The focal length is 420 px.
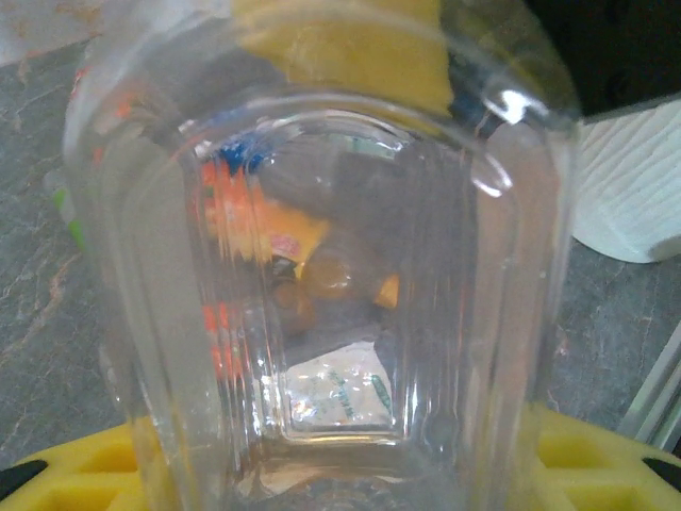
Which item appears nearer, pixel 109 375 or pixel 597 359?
pixel 109 375

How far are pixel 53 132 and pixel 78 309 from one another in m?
0.204

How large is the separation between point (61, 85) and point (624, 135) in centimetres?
57.5

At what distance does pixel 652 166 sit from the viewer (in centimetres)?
36.3

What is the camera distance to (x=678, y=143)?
33.9 cm

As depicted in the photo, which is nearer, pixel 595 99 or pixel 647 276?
pixel 595 99

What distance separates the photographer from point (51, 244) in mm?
373

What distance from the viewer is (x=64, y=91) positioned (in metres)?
0.458

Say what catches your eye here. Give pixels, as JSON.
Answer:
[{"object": "clear bottle", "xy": [341, 267]}]

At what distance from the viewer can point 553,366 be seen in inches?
15.56

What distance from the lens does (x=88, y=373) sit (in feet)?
1.081

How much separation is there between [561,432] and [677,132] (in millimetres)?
380

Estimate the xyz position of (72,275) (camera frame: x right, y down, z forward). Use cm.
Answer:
(-23.0, 1.6, 36.3)

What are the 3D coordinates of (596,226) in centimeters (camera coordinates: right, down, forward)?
(27.8, -3.2, 44.2)

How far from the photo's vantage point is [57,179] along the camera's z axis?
1.309 ft

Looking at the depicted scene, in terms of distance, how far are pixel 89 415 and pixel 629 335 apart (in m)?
0.502

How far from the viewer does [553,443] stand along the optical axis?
2.58 inches

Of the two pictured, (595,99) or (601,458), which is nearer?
(601,458)
